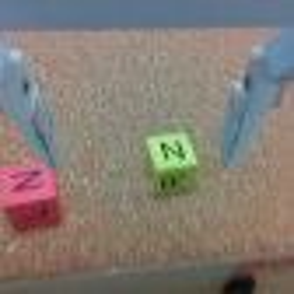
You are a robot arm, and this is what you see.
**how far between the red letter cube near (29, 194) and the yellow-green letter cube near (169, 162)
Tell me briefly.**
Straight line: 10.5 centimeters.

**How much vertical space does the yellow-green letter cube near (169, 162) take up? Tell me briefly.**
Its top is 3.5 centimeters up.

